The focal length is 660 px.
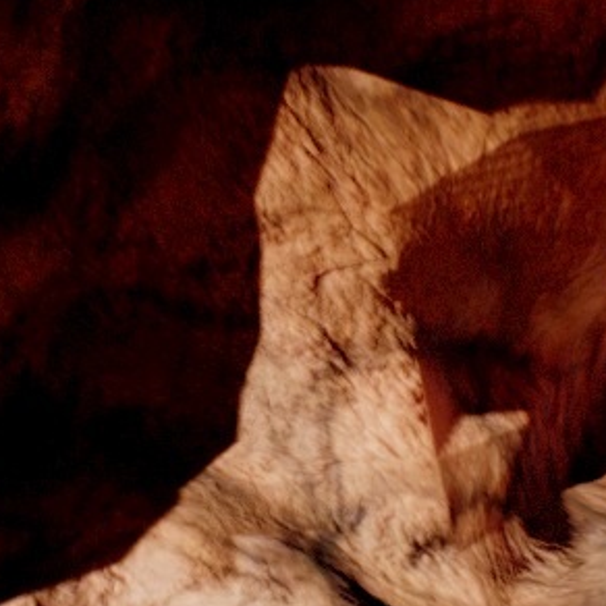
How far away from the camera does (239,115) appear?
3274 mm

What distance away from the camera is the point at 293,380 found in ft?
9.73

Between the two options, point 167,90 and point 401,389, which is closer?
point 401,389

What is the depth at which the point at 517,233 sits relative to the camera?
12.2 feet

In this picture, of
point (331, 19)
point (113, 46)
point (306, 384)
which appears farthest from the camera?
point (331, 19)

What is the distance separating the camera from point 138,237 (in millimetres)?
3120

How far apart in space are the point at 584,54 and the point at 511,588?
2.90 m

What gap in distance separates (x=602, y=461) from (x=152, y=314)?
3.27 metres

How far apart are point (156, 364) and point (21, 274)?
2.46ft

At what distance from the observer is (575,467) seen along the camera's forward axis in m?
4.42

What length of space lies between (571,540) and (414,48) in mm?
2630

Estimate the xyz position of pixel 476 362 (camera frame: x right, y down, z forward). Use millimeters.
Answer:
(946, 340, 3708)

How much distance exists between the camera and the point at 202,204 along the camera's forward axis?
3127mm

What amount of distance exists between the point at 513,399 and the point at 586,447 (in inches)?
54.1

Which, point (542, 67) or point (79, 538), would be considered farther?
point (542, 67)

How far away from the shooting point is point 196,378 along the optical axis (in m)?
2.96

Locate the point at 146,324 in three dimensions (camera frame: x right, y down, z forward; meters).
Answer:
(-0.75, 0.11, 3.10)

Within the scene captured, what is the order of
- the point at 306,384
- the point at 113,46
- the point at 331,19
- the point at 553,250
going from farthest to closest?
the point at 553,250, the point at 331,19, the point at 113,46, the point at 306,384

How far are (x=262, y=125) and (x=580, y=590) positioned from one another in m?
2.52

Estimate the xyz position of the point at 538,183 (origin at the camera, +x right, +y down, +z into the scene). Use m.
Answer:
(1.29, -0.64, 3.80)

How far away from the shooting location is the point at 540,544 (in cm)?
319

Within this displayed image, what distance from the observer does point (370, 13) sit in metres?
3.63
